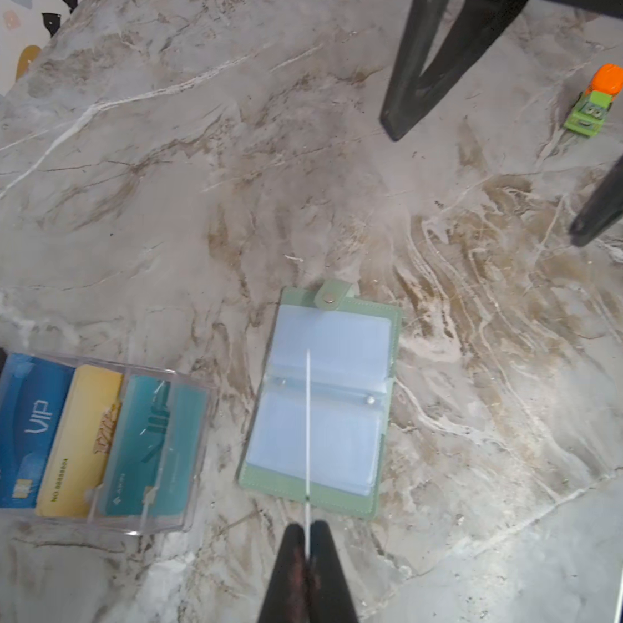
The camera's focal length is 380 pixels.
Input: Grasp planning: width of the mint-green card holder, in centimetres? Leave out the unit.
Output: 10.3
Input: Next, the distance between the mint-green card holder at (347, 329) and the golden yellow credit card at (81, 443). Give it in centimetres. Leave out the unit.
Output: 20.8
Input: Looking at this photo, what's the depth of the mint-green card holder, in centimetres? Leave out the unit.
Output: 31.2
